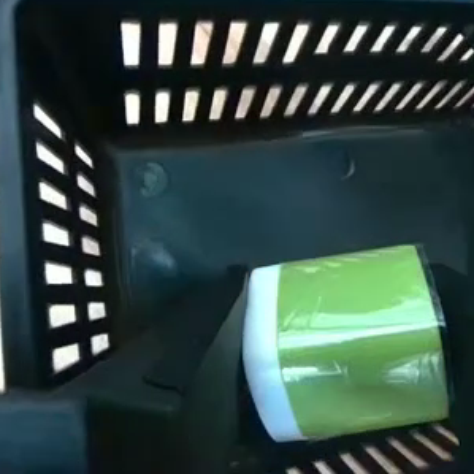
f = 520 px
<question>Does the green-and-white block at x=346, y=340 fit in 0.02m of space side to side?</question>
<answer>no</answer>
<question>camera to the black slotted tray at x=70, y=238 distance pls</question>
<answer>0.103m</answer>
